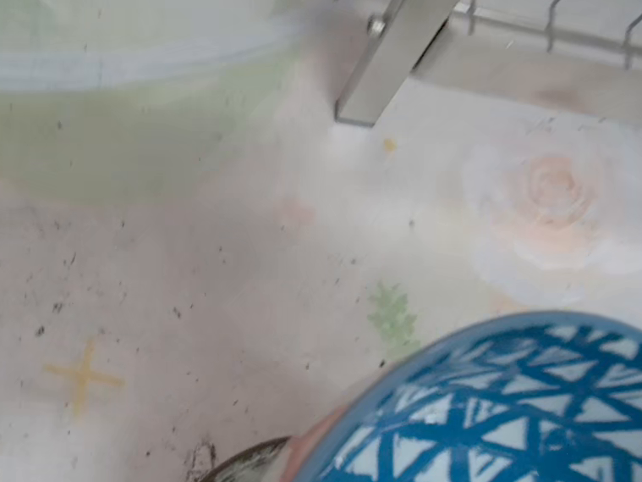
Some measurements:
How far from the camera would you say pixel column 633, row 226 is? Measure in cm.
about 32.3 centimetres

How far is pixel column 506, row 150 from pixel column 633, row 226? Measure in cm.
about 7.4 centimetres

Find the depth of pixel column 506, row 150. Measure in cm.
about 31.6 centimetres

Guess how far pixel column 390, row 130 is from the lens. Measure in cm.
about 30.0 centimetres

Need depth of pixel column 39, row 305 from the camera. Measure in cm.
about 22.4 centimetres

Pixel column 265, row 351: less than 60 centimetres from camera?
yes

